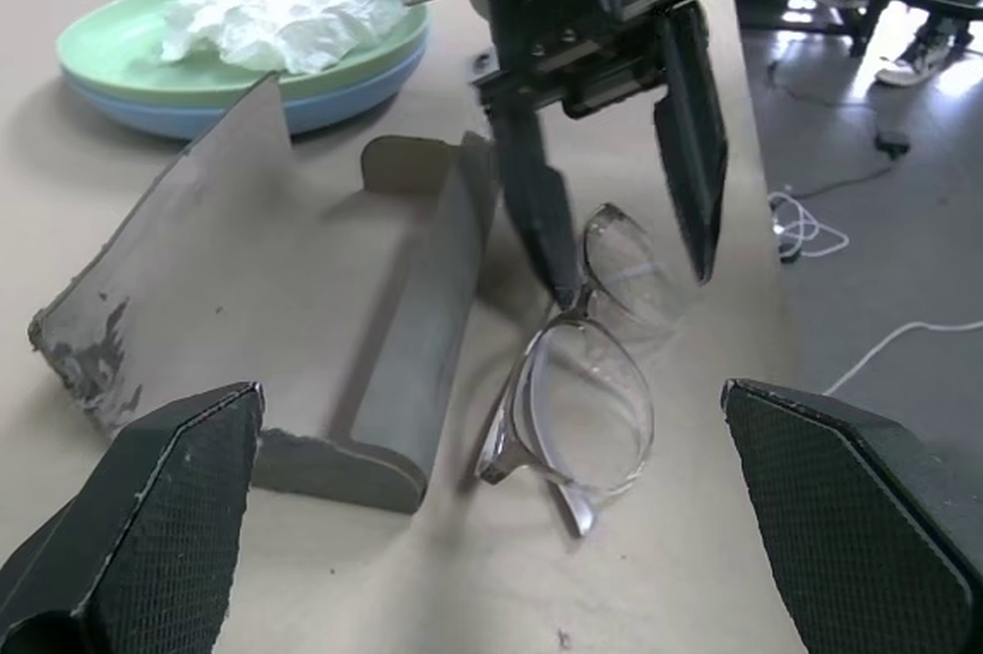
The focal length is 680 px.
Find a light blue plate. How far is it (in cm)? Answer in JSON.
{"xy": [319, 112], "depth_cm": 26.6}
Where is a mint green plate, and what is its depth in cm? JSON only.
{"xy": [110, 48], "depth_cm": 31.6}
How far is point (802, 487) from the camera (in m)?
0.080
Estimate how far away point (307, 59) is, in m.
0.294
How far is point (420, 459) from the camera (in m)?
0.141
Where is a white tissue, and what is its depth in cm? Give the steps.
Location: (300, 26)
Opposite edges: (166, 23), (396, 23)
Apparent size = 396 − 166 = 230 px
Physical size ≈ 10.4 cm
Depth = focal length × physical size ÷ apparent size = 680 × 10.4 ÷ 230 = 30.7 cm
